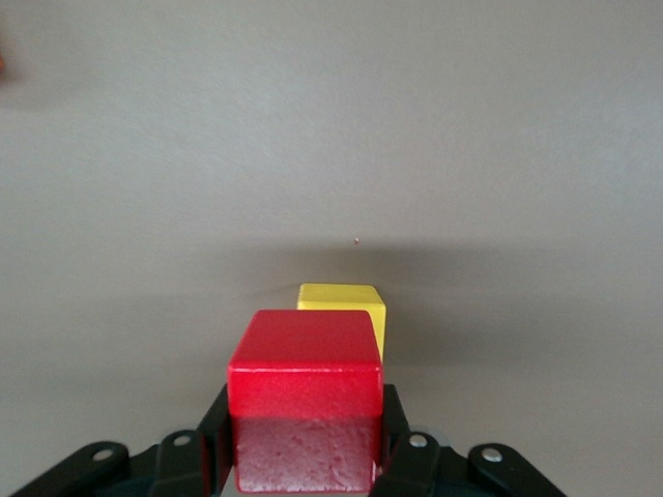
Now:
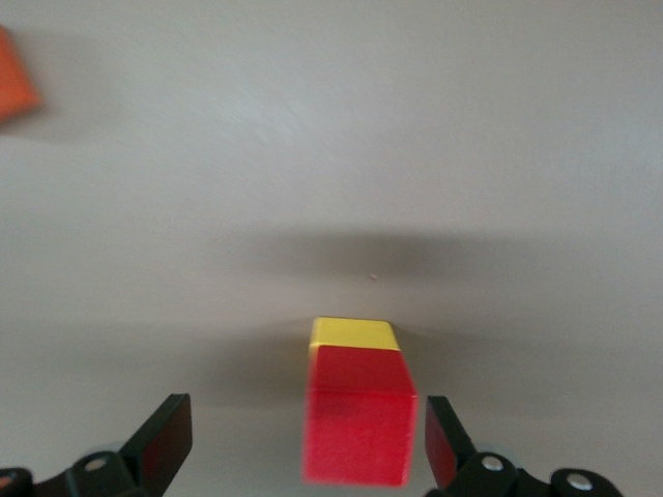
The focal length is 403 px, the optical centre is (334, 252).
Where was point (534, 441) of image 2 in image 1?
[520, 404]
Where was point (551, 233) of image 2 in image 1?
[528, 189]
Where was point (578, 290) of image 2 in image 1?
[557, 246]
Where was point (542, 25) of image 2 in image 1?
out of view
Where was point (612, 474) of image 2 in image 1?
[598, 433]
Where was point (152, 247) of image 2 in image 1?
[120, 218]
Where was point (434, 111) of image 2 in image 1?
[406, 67]
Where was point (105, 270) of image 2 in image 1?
[69, 244]
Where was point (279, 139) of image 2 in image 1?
[249, 99]
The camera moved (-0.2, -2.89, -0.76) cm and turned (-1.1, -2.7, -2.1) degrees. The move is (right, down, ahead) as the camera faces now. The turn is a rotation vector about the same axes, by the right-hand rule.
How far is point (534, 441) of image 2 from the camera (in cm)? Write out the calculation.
Match in image 1: (520, 404)
Lens distortion: small
With the camera's turn undone = (520, 404) rotated by (1.1, 2.7, 2.1) degrees = (536, 406)
Shift in y = 406 - 441 = -35 px
Pixels from centre = 406 - 252 = 154 px
Depth = (focal length * move down - pixels from centre * move ahead) / shift = (403 * (-2.89) - 154 * (-0.76)) / (-35) = (-1164.67 - (-117.04)) / (-35) = -1047.63 / (-35) = 29.9 cm
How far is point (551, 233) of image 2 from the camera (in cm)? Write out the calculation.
Match in image 1: (528, 189)
Lens distortion: small
With the camera's turn undone = (528, 189) rotated by (1.1, 2.7, 2.1) degrees = (555, 187)
Shift in y = 187 - 233 = -46 px
Pixels from centre = 187 - 252 = -65 px
Depth = (focal length * move down - pixels from centre * move ahead) / shift = (403 * (-2.89) - (-65) * (-0.76)) / (-46) = (-1164.67 - 49.4) / (-46) = -1214.07 / (-46) = 26.4 cm
